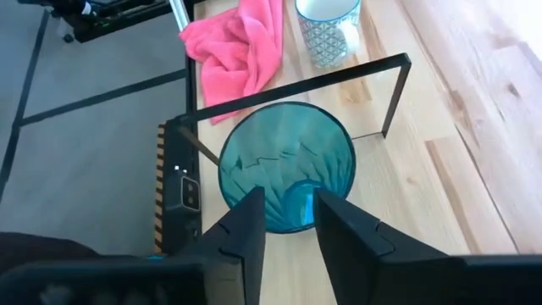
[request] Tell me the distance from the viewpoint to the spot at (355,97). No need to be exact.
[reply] 16 inches
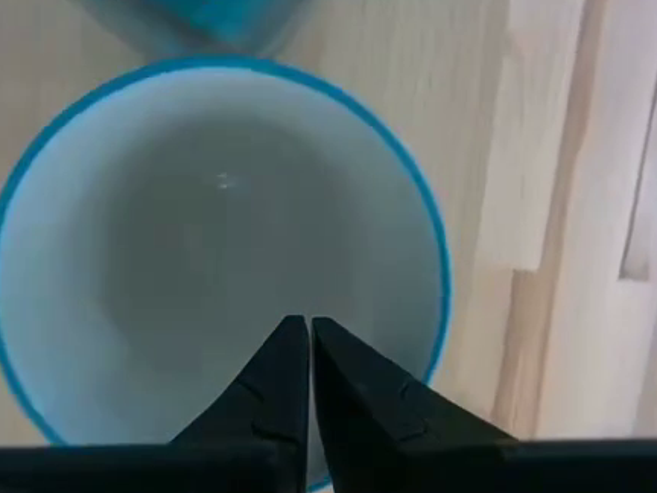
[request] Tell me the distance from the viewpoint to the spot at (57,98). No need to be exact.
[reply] 9 inches
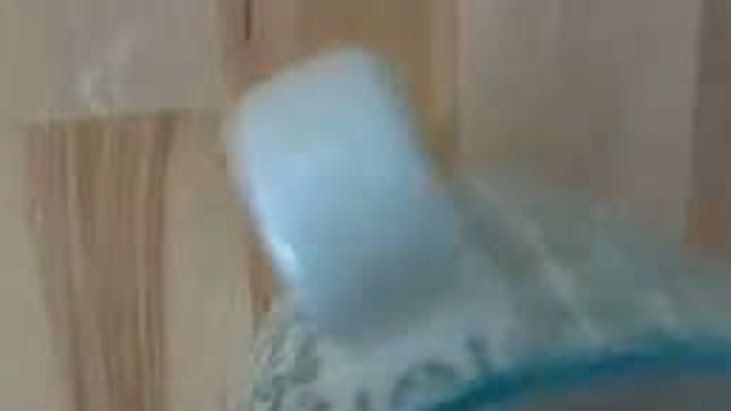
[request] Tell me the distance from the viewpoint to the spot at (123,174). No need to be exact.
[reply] 7 inches
